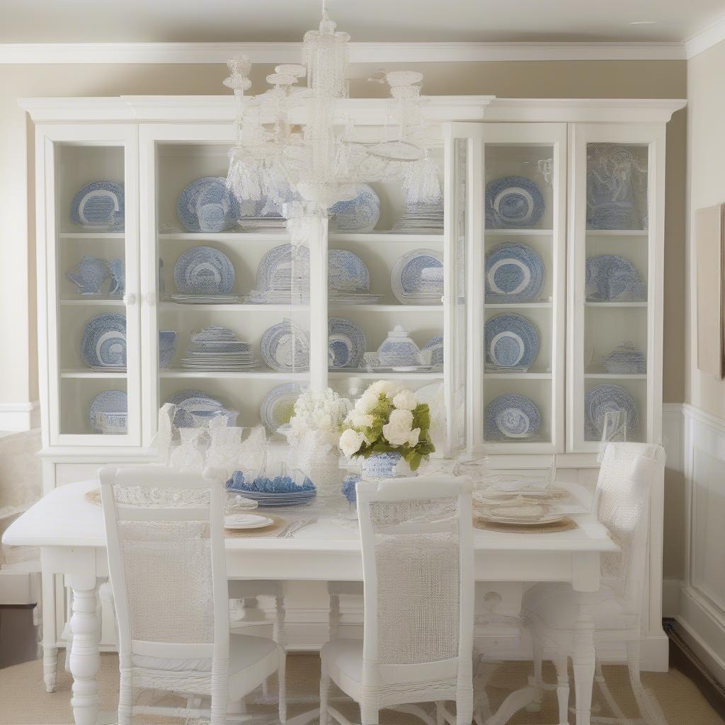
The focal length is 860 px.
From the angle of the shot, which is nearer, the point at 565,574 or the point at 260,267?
the point at 565,574

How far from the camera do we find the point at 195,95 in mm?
3645

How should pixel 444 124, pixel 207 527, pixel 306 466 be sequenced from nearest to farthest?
pixel 207 527 → pixel 306 466 → pixel 444 124

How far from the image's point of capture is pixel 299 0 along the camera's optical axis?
3123 millimetres

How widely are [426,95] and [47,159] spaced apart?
1.58 m

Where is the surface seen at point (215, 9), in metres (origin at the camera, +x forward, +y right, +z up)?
(3.23, -0.55, 1.32)

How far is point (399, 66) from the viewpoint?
3707mm

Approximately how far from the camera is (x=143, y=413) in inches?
138

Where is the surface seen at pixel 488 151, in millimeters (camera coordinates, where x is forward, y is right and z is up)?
(3449, 506, 843)

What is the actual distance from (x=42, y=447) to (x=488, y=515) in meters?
2.11

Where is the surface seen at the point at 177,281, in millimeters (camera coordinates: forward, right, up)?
(3621, -778, 341)

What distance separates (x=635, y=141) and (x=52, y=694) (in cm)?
308

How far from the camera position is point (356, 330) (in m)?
3.62

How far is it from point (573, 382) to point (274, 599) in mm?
1524

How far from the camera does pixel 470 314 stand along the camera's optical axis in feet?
11.3

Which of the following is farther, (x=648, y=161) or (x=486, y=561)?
(x=648, y=161)

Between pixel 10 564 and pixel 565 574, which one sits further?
pixel 10 564

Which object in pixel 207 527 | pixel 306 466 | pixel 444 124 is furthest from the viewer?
pixel 444 124

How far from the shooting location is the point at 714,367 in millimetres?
3271

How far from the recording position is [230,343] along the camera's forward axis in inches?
143

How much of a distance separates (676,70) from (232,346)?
2228mm

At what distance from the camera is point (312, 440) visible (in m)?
2.77

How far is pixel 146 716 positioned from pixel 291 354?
1.48m
